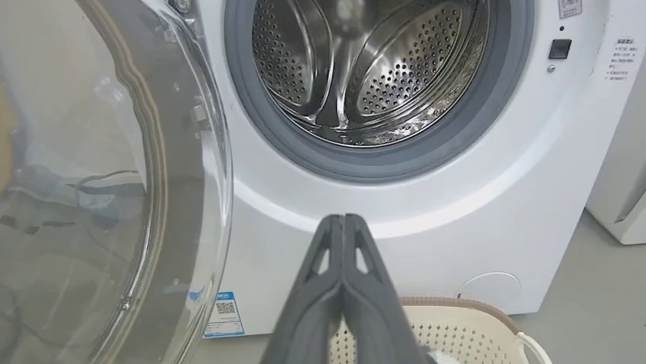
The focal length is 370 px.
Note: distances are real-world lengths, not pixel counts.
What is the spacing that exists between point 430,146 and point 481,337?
0.961 feet

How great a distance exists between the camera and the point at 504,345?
0.49 metres

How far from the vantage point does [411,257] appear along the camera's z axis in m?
0.55

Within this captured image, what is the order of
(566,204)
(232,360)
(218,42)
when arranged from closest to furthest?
(218,42)
(566,204)
(232,360)

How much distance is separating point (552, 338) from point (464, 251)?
0.28m

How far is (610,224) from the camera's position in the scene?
83.0 centimetres

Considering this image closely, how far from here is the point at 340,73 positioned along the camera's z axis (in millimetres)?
814

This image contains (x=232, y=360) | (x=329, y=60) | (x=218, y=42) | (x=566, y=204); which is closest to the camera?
(x=218, y=42)

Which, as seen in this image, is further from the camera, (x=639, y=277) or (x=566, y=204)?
(x=639, y=277)

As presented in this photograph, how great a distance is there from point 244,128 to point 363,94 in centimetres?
42.1

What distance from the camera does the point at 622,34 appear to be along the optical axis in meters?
0.39

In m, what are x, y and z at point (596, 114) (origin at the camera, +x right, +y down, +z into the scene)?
(0.338, -0.085, 0.435)

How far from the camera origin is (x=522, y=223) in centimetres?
52.3

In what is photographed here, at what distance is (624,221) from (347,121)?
0.68m

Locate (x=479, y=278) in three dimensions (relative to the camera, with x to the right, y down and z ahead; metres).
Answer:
(0.254, 0.157, 0.579)

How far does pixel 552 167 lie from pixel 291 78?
0.54m

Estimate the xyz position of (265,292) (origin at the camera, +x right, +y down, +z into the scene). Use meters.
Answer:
(-0.091, 0.174, 0.586)

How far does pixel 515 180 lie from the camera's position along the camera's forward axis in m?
0.48

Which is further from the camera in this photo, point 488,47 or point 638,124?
point 638,124

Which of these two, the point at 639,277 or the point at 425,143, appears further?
the point at 639,277

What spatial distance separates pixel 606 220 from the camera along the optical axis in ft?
2.75

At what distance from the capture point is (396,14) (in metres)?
0.74

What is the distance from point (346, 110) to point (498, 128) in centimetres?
43.0
